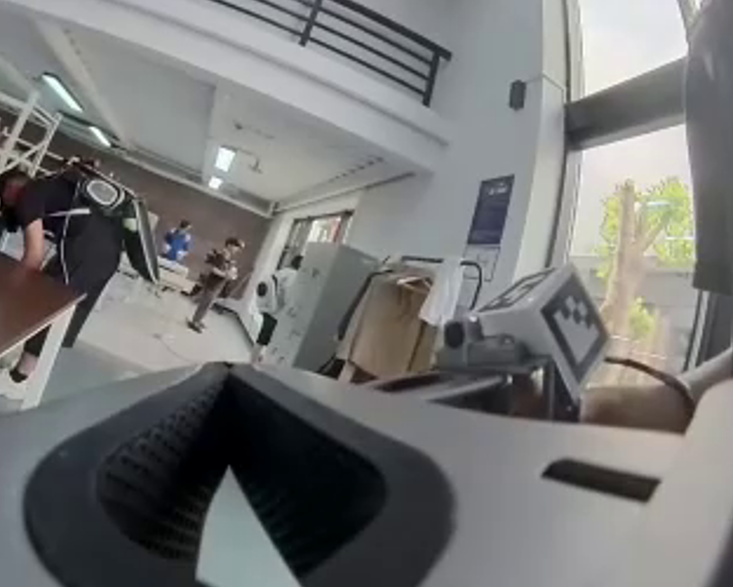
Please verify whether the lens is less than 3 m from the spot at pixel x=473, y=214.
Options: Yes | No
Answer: Yes
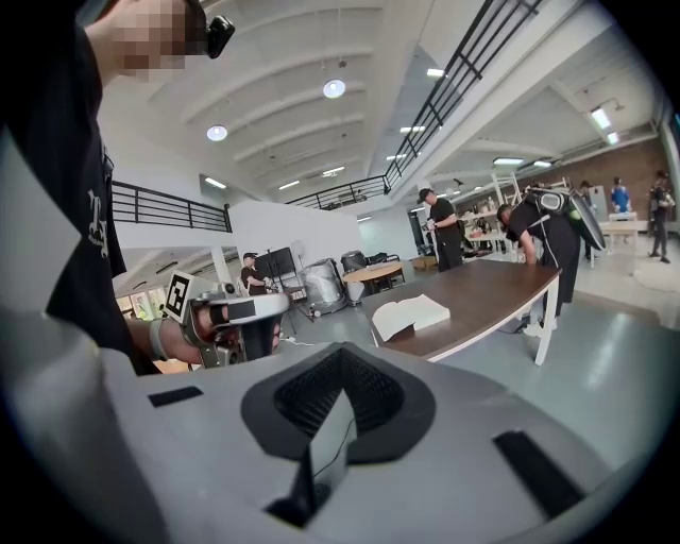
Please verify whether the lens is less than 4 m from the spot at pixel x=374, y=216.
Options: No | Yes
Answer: No
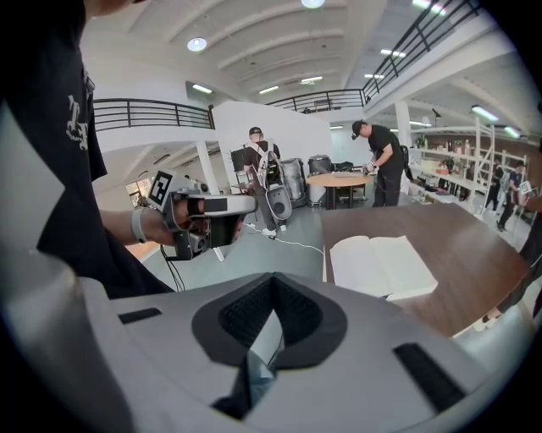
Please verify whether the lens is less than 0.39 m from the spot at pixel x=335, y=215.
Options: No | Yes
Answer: No
